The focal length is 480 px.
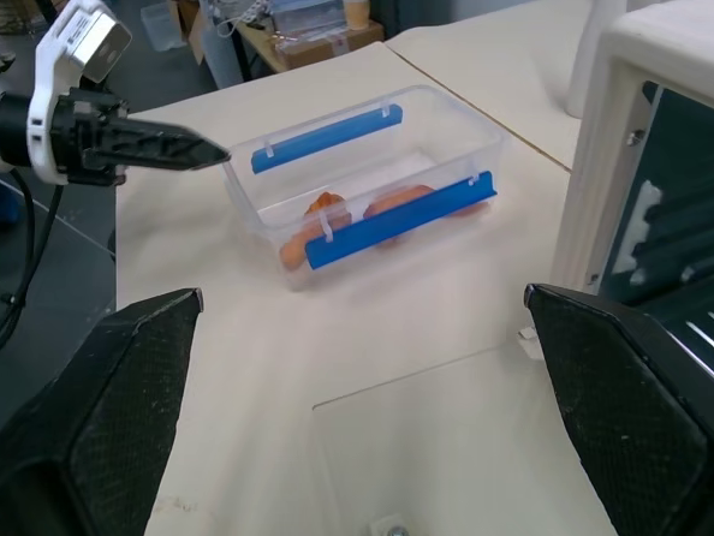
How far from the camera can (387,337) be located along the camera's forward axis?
0.310 meters

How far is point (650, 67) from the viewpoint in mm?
158

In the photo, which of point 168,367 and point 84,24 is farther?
point 84,24

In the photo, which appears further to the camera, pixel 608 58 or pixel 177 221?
pixel 177 221

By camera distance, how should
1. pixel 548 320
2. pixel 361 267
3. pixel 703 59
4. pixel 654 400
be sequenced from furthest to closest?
pixel 361 267 → pixel 703 59 → pixel 548 320 → pixel 654 400

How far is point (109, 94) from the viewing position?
0.295m

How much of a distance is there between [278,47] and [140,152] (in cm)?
82.8

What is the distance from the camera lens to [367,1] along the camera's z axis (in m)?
0.988

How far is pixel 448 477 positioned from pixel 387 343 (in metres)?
0.091

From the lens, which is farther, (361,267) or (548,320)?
(361,267)

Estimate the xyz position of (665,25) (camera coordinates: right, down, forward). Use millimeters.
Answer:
(101, -79, 154)

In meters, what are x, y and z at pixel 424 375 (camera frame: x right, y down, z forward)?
(0.040, 0.064, 0.285)

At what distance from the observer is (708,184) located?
20.6 cm

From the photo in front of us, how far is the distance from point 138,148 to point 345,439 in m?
0.212

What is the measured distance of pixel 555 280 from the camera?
24.7 cm

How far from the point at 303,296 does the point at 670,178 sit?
0.230 metres

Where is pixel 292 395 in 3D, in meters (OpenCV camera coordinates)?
(-0.039, 0.077, 0.286)

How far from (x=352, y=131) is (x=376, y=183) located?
0.052m

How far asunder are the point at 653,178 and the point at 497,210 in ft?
0.617

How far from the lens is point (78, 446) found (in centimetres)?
5.5

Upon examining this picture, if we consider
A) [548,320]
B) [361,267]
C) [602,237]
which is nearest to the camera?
[548,320]

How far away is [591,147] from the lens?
191 mm

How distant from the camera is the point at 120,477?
64mm
